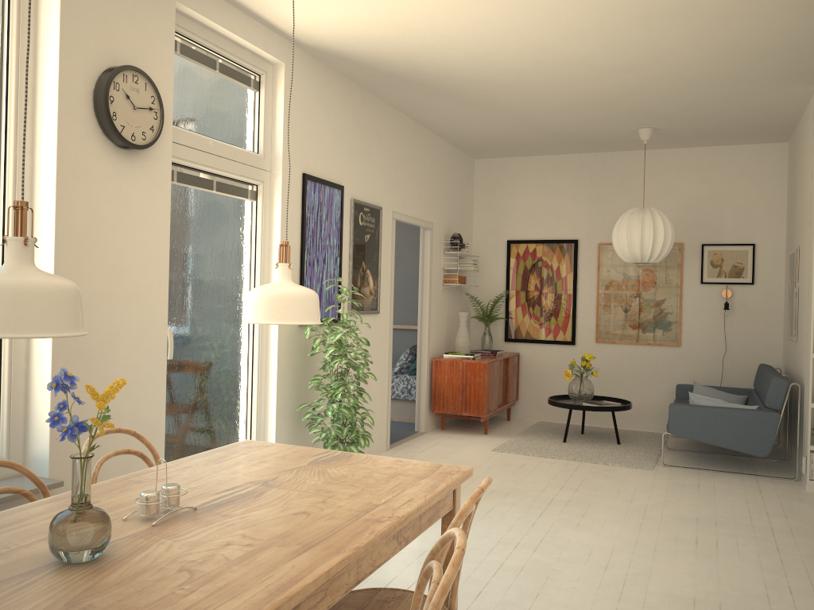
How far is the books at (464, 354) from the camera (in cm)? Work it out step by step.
Edge pixels: (443, 354), (480, 354)
Physical size ≈ 36.2 cm
Apparent size = 480 − 443 = 37 px
Focal length ≈ 700 px
Depth = focal length × physical size / apparent size = 700 × 36.2 / 37 = 684.9 cm
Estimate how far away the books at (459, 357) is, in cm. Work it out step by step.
Edge pixels: (443, 357), (480, 357)
Physical size ≈ 36.6 cm
Apparent size = 480 − 443 = 37 px
Depth = focal length × physical size / apparent size = 700 × 36.6 / 37 = 692.4 cm
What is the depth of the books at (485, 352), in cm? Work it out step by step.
Edge pixels: (470, 351), (502, 353)
Physical size ≈ 34.4 cm
Apparent size = √((502 − 470)² + (353 − 351)²) = 32 px
Depth = focal length × physical size / apparent size = 700 × 34.4 / 32 = 752.5 cm
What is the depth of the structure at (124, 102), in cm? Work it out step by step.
Edge pixels: (128, 65), (128, 148)
Physical size ≈ 37.6 cm
Apparent size = 148 − 65 = 83 px
Depth = focal length × physical size / apparent size = 700 × 37.6 / 83 = 317.1 cm
